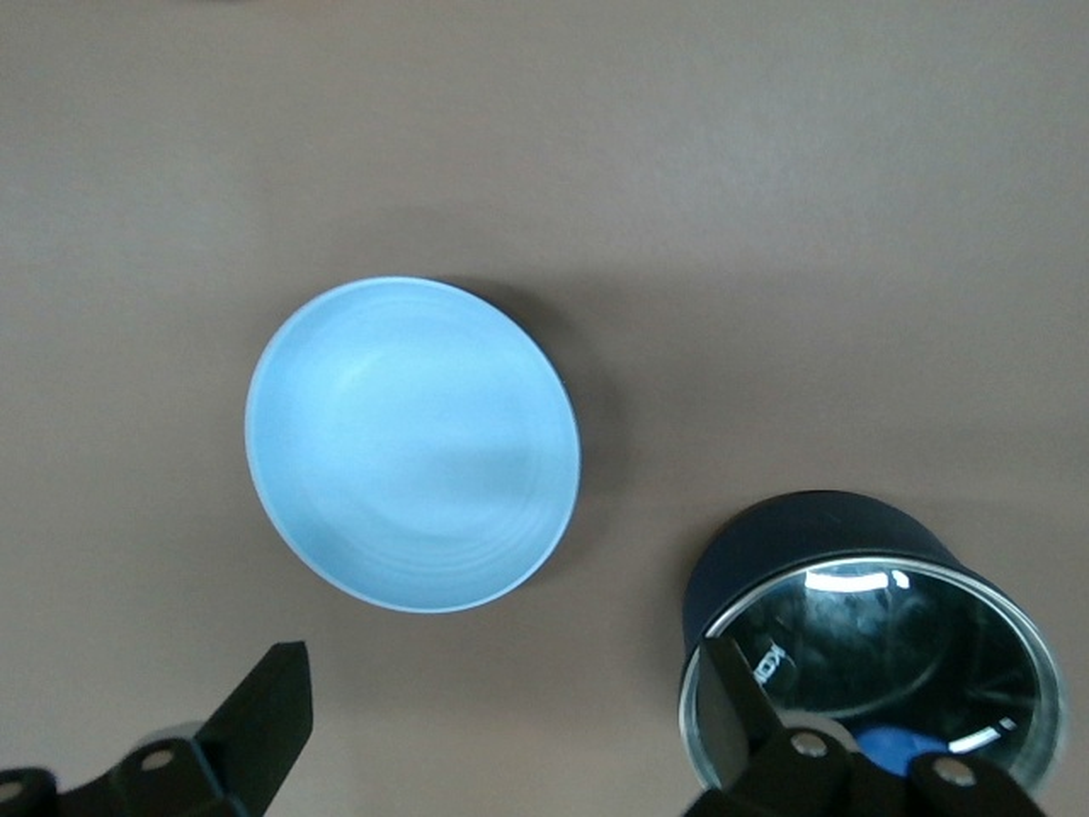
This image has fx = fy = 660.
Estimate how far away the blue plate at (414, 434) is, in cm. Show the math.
True span ≈ 20.0 cm
Edge pixels: (287, 321), (535, 569)
Span in the image = √((535 − 287)² + (569 − 321)²) = 351 px
Depth = focal length × true span ÷ span in the image = 660 × 20.0 ÷ 351 = 37.6 cm
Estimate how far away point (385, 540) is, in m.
0.416
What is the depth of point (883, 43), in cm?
30.9
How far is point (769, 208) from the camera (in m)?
0.337
